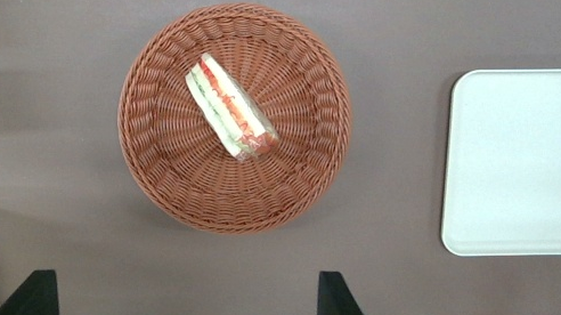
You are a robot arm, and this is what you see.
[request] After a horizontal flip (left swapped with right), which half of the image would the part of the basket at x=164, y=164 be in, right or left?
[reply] right
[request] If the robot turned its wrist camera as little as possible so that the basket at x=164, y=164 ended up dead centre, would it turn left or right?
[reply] left
